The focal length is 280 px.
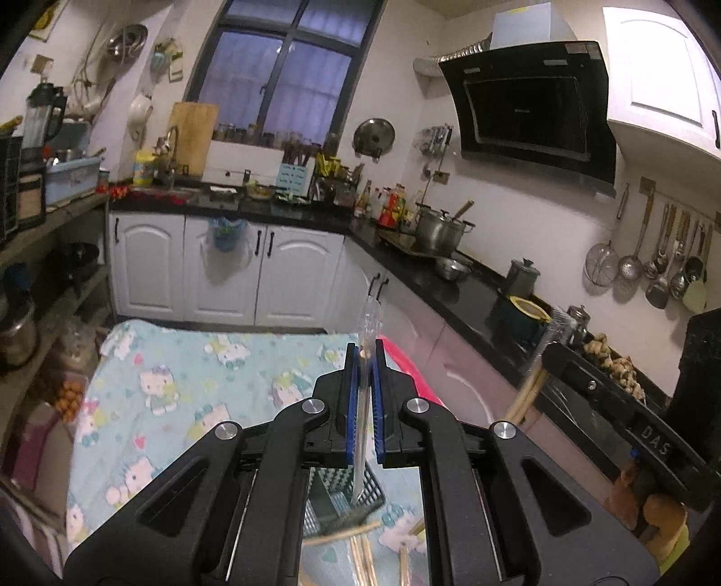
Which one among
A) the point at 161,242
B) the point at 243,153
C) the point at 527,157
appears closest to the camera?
the point at 527,157

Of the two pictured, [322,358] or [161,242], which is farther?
[161,242]

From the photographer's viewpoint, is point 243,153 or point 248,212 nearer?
point 248,212

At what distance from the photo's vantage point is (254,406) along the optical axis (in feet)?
1.555

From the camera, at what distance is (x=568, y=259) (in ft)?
2.910

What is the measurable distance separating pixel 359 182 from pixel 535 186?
1.160m

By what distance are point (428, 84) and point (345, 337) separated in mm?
2007

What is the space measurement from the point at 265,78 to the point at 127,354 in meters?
1.850

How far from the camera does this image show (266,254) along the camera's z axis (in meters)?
1.309

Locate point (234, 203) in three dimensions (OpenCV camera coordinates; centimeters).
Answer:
(-63.0, -41.8, 125.3)

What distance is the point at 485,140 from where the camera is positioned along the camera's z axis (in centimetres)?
114.6

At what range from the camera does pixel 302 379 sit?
0.583 metres

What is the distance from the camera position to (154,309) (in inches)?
46.59

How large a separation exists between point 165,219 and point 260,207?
0.497 meters

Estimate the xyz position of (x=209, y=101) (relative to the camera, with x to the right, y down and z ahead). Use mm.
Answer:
(-999, -1233, 1333)

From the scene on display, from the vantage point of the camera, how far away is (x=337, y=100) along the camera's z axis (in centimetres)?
166.7

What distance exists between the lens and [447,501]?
44 mm

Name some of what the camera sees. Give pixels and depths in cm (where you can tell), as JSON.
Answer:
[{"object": "light blue cartoon-cat cloth", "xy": [189, 388], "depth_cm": 45.2}, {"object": "black counter", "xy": [451, 280], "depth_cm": 97.1}, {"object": "black mesh utensil holder", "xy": [371, 496]}, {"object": "clear plastic sleeve", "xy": [363, 433]}]
